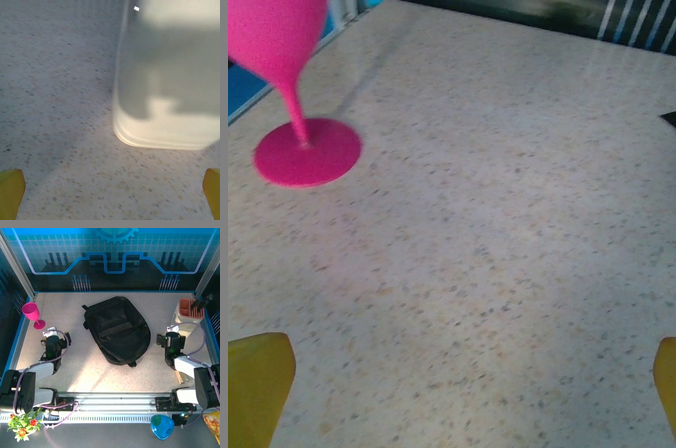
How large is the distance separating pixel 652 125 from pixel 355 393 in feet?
1.003

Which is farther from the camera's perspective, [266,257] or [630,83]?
[630,83]

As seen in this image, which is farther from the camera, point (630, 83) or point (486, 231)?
point (630, 83)

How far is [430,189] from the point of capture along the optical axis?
249 mm

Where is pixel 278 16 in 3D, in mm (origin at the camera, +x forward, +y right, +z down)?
(188, -89, -107)

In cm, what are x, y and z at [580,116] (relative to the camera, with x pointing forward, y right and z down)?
(30.9, 11.1, -9.3)

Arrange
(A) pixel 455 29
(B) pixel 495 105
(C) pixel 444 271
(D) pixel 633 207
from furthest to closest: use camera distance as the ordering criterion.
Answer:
(A) pixel 455 29 → (B) pixel 495 105 → (D) pixel 633 207 → (C) pixel 444 271

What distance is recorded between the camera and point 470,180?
0.256 metres

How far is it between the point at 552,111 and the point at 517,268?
0.167 meters

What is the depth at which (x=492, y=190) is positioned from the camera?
0.822 ft

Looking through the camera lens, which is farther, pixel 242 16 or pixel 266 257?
pixel 266 257

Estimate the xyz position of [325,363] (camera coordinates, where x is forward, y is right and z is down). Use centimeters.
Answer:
(17.6, -6.0, 6.7)

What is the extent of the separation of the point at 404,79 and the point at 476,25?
14.3cm

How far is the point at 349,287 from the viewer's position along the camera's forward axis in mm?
201

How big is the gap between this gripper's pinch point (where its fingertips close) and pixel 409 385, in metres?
0.091

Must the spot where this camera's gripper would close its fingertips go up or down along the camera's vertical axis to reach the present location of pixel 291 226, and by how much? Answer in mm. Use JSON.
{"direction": "up", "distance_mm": 33}

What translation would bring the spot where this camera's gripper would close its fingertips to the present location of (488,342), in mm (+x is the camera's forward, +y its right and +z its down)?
(91, 13, 26)

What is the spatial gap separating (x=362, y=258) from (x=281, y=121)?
151 mm

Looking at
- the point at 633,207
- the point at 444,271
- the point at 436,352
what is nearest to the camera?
the point at 436,352

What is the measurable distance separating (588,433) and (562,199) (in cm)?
14.3

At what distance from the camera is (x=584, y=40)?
0.404 m

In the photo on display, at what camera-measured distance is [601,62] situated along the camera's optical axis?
1.221 feet

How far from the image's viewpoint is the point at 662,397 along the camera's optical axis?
89 millimetres

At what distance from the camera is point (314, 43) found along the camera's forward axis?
212 mm

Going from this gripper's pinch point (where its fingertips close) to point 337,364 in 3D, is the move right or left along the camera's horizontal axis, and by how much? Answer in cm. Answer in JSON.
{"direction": "left", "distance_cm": 6.0}

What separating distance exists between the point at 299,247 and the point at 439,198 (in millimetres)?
91

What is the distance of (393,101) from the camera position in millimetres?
313
